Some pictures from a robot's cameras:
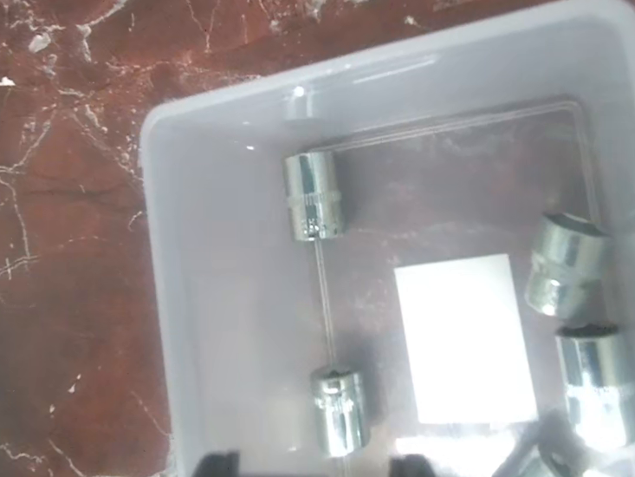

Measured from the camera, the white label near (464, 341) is 0.186 m away.
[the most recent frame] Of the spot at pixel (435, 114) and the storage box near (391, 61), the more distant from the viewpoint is the spot at pixel (435, 114).
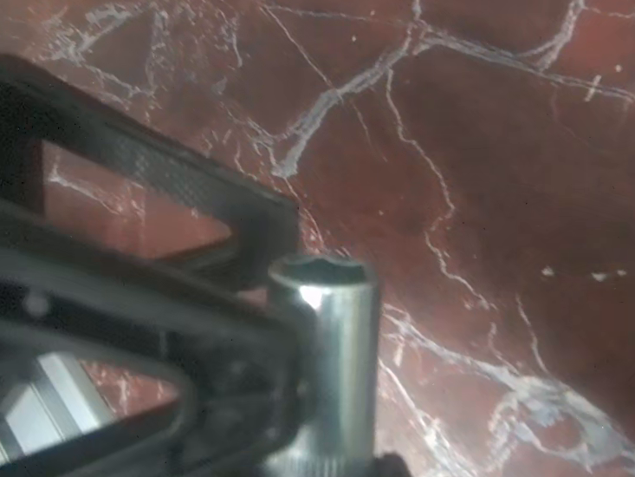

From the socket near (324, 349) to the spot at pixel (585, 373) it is 0.146 m.
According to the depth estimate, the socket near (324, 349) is 0.081 m from the camera.
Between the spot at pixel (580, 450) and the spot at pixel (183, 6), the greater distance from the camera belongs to the spot at pixel (183, 6).
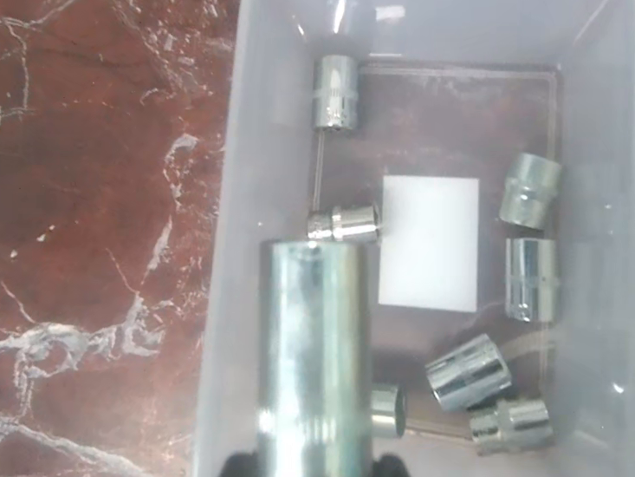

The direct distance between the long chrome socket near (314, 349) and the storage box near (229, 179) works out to 0.089 m.
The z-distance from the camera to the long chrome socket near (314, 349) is 0.083 m.
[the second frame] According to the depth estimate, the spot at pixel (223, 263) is 0.132 m from the camera.
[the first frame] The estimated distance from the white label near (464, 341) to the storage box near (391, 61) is 0.099 m.
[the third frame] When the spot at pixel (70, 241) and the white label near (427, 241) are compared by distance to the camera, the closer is the white label near (427, 241).
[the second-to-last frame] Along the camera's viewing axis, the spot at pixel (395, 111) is 0.228 m out.
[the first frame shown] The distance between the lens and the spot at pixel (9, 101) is 0.261 m.
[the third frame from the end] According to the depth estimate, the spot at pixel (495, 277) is 0.180 m from the camera.
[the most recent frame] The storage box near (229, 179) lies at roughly 0.164 m from the camera.
